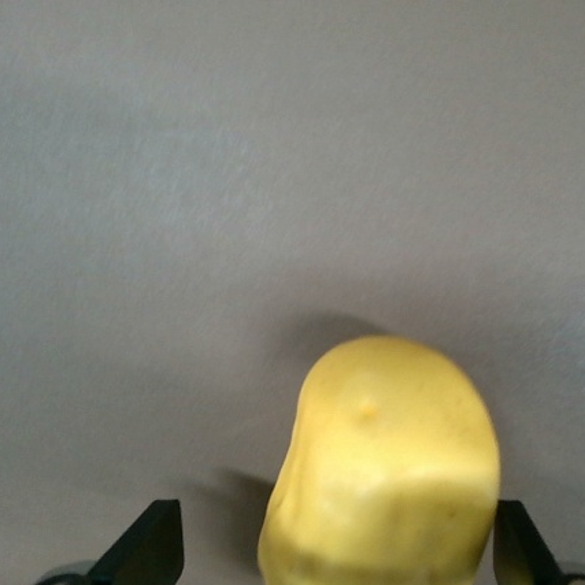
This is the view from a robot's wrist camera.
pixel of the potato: (382, 480)
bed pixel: Not in this picture
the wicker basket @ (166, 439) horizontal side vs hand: Not in view
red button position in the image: No red button in this image
